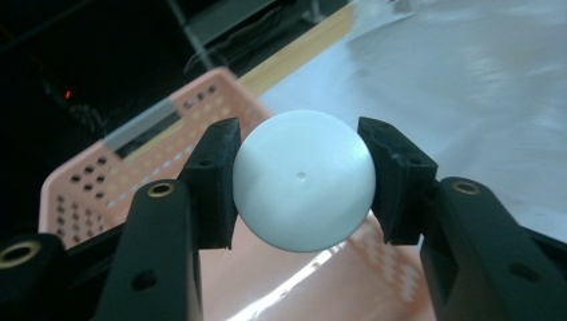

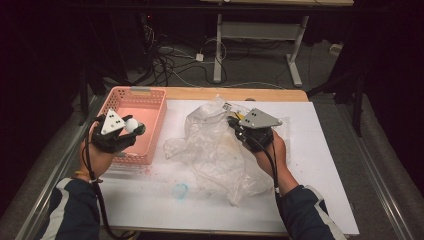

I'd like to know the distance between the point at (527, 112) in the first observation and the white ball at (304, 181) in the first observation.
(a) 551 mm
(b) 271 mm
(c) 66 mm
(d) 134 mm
(b)
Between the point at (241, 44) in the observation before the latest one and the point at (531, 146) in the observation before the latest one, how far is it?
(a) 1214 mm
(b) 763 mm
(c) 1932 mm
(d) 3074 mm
(c)
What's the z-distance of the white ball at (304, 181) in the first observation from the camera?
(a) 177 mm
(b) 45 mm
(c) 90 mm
(c)
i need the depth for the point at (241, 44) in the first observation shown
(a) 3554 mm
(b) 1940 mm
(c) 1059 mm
(b)
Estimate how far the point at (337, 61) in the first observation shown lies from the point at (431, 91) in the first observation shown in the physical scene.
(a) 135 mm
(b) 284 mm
(a)
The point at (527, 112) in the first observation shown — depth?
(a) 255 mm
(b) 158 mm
(a)
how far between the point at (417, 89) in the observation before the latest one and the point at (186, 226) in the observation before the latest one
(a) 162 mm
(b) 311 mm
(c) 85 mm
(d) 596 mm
(b)
